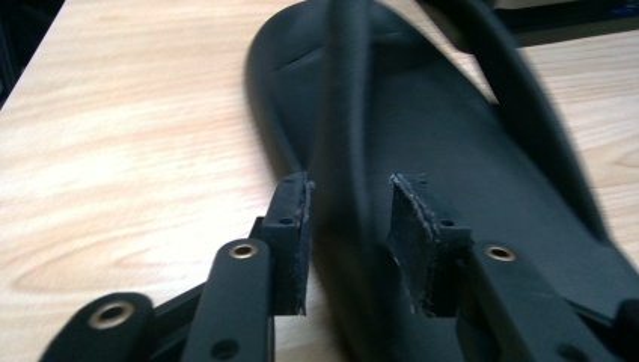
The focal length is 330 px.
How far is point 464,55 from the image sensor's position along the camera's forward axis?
8.73 inches

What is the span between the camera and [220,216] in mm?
149

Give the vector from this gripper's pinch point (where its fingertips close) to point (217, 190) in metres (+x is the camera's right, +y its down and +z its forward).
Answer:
(-0.059, -0.003, 0.044)

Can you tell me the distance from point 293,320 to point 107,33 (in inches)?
10.36

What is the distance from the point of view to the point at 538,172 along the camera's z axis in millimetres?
162

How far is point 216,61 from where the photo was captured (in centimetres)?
22.5

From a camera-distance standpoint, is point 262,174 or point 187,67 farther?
point 187,67

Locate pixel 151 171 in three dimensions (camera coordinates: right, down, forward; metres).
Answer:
(-0.086, -0.005, 0.166)

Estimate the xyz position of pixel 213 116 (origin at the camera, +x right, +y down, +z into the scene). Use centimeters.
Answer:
(-6.2, -3.8, 19.0)

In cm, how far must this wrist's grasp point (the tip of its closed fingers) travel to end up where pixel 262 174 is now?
6.4

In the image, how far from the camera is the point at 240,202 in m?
0.153

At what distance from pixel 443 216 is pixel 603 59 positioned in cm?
22.8

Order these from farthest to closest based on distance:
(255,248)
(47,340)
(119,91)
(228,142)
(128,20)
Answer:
(128,20)
(119,91)
(228,142)
(47,340)
(255,248)

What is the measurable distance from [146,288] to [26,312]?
44mm

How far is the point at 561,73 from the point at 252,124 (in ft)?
0.650

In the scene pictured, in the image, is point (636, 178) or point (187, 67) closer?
point (636, 178)

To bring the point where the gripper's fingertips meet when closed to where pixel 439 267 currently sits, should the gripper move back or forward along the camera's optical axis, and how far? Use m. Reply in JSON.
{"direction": "back", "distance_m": 0.040}

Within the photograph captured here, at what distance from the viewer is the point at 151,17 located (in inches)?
10.49

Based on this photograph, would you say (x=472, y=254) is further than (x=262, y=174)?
No

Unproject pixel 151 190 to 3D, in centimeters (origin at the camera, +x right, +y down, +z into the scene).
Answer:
(-8.2, 0.5, 15.8)

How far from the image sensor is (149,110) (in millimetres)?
195

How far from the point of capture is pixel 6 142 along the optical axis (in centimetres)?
18.1

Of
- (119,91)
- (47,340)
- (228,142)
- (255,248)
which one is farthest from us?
(119,91)

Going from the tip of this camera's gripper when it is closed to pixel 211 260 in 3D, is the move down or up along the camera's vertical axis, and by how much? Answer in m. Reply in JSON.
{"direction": "down", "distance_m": 0.025}

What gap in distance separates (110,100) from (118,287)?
0.128 metres

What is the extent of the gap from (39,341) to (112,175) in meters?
0.077

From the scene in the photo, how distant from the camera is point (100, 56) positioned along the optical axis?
0.762 feet
